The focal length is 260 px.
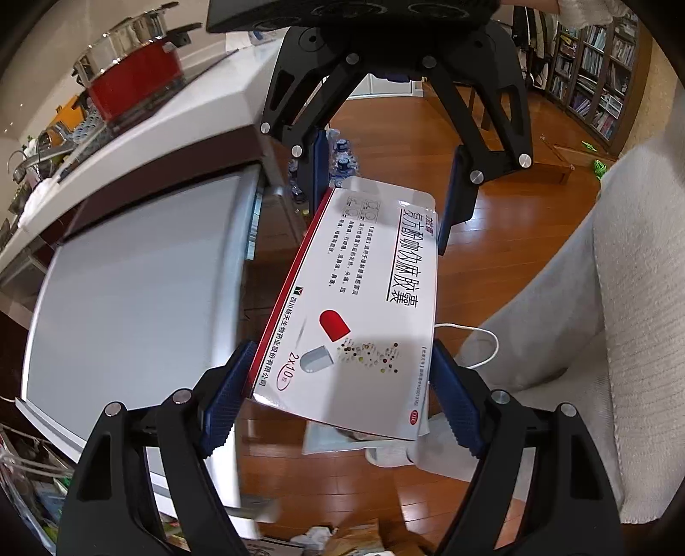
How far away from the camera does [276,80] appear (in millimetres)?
113

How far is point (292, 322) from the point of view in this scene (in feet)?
0.344

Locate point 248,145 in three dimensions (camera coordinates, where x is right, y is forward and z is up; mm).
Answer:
(-106, 267, 157)

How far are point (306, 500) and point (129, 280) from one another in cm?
83.6

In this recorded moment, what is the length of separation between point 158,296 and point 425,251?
25.5cm

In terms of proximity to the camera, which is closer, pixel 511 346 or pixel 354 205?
pixel 354 205

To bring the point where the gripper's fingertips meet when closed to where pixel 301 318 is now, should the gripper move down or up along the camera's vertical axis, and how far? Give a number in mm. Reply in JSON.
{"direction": "up", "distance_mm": 19}

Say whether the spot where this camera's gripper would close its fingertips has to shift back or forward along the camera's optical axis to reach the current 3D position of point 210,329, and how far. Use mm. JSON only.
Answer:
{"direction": "forward", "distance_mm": 73}

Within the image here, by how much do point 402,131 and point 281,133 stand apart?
1787 mm

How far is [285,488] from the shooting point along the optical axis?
0.660 meters

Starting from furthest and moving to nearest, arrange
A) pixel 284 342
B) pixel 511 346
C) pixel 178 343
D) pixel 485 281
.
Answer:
pixel 485 281, pixel 511 346, pixel 178 343, pixel 284 342

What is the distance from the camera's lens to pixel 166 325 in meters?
0.210

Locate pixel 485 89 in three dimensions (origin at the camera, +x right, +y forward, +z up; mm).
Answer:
(67, 83, 87)

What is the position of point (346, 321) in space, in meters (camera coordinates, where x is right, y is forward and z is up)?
(0.003, 0.106, -0.017)

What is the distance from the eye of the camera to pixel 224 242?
0.250 meters

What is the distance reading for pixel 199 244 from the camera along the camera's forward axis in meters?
0.254

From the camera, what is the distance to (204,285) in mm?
227

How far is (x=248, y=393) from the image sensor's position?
8.8 cm

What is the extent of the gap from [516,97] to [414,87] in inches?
100.72

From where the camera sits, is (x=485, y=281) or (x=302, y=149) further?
(x=485, y=281)

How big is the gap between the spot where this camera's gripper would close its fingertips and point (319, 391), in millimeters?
42

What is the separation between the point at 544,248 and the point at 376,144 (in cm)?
116.8

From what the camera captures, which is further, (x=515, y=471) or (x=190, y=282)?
(x=190, y=282)

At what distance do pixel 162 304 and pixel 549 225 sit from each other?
1632 mm

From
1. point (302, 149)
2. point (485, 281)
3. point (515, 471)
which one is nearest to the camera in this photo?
point (515, 471)

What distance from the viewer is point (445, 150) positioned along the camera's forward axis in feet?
4.690

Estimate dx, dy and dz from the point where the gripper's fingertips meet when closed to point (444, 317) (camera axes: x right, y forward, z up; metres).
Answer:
(0.395, 0.796, -0.109)
